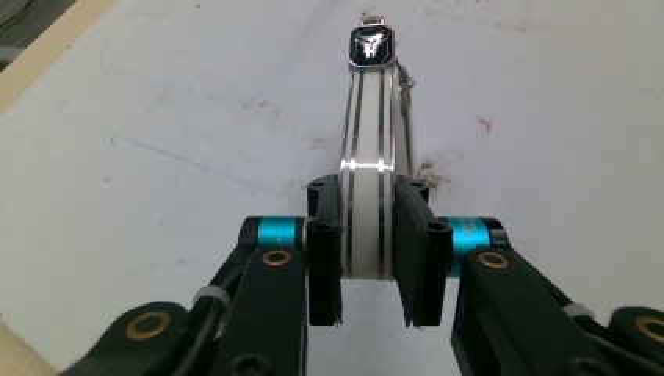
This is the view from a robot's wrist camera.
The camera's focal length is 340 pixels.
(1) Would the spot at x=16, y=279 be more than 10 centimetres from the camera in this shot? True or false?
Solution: True
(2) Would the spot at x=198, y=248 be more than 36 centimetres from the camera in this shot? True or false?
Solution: False
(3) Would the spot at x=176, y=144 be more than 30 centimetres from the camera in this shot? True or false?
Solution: False
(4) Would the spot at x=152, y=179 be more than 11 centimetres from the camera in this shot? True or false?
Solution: True
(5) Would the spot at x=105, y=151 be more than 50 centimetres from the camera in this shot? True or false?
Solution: False
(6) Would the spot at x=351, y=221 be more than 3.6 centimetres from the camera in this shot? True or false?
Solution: True
